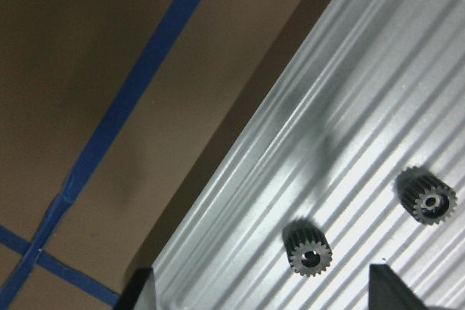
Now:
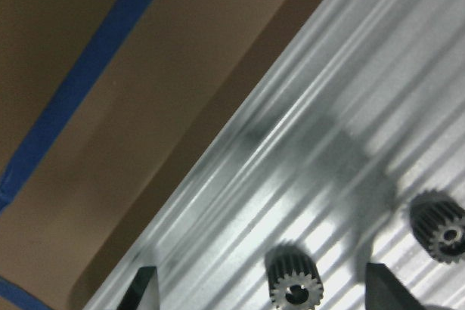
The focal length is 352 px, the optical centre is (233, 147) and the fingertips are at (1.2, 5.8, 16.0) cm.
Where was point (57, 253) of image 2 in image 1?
[113, 242]
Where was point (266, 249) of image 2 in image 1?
[283, 225]
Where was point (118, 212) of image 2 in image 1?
[160, 206]
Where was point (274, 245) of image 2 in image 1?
[289, 221]
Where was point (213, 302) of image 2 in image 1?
[243, 273]
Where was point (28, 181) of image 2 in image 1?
[86, 186]
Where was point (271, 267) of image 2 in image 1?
[288, 239]
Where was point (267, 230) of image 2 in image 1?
[282, 210]
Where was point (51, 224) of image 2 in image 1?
[107, 218]
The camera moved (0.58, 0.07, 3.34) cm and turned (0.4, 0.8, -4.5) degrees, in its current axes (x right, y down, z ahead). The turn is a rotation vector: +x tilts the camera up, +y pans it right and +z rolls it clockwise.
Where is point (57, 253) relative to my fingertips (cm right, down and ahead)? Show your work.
Match in image 1: (113, 242)
Lens distortion: small
Corrected for the turn = (113, 242) rotated by (-0.4, -0.8, 4.5) degrees = (100, 235)
Disparity in x = 100 - 57 = 43 px
Pixels from centre = 100 - 233 = -133 px
Depth = (focal length * move right - pixels from centre * move ahead) / disparity = (352 * 0.58 - (-133) * 3.34) / 43 = (204.16 - (-444.22)) / 43 = 648.38 / 43 = 15.1 cm
Right of the camera = (x - centre x) * depth / focal length = (57 - 233) * 15.1 / 352 = -7.5 cm
Down from the camera = (y - centre y) * depth / focal length = (253 - 147) * 15.1 / 352 = 4.5 cm
From the fingertips = (right, down, depth) - fingertips = (-7.5, 4.5, 15.1) - (1.2, 5.8, 16.0) = (-8.7, -1.3, -0.9) cm
Between the fingers? no
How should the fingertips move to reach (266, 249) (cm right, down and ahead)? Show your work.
Match in image 1: (283, 225)
Lens distortion: small
Corrected for the turn = (283, 225) rotated by (-0.4, -0.8, 4.5) degrees = (272, 231)
Disparity in y = 231 - 249 = -18 px
Pixels from centre = 231 - 147 = 84 px
Depth = (focal length * move down - pixels from centre * move ahead) / disparity = (352 * 0.07 - 84 * 3.34) / (-18) = (24.64 - 280.56) / (-18) = -255.92 / (-18) = 14.2 cm
Right of the camera = (x - centre x) * depth / focal length = (266 - 233) * 14.2 / 352 = 1.3 cm
Down from the camera = (y - centre y) * depth / focal length = (249 - 147) * 14.2 / 352 = 4.1 cm
From the fingertips = (right, down, depth) - fingertips = (1.3, 4.1, 14.2) - (1.2, 5.8, 16.0) = (0.1, -1.7, -1.8) cm
Between the fingers? no
